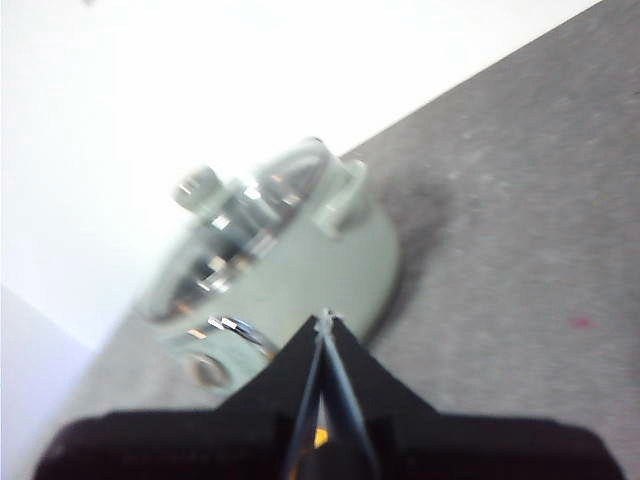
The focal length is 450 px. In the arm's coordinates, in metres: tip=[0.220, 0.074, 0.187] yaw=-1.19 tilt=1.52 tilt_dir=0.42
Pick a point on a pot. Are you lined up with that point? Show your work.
Pot: pixel (301, 270)
Spot straight below the gripper: below the image
Error right in the image: about -0.071 m
Error up in the image: about 0.210 m
Image right, in the arm's axes = (cos(yaw), sin(yaw)) = (cos(-1.19), sin(-1.19)) = (0.372, -0.928)
Image up, in the arm's axes = (-sin(yaw), cos(yaw)) = (0.928, 0.372)
Move = error right * image right + error up * image up = -0.071 * (0.372, -0.928) + 0.210 * (0.928, 0.372) = (0.168, 0.144) m
Target = tip + move = (0.220, 0.074) + (0.168, 0.144) = (0.388, 0.218) m
Distance to move = sqrt(0.168^2 + 0.144^2) = 0.221 m
Lined up (within 0.02 m)? 0.221 >= 0.02, so no
